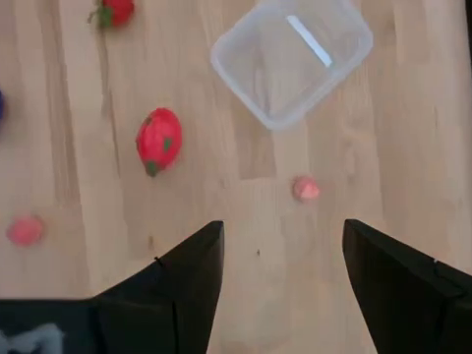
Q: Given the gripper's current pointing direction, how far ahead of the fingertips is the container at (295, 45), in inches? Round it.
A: 14 inches
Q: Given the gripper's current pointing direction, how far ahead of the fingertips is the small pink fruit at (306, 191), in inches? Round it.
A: 11 inches
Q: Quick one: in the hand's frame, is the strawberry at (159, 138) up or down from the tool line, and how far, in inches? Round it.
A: down by 1 inch
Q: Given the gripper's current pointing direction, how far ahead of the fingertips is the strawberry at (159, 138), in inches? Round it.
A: 9 inches
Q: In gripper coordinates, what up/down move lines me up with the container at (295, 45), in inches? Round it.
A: up by 3 inches
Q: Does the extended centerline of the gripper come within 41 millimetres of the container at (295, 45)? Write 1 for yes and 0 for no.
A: 0
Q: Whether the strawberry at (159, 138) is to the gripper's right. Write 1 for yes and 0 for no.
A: 0
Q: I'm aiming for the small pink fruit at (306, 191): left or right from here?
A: right
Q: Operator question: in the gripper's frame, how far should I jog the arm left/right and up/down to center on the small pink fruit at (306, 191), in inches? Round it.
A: right by 2 inches; down by 4 inches
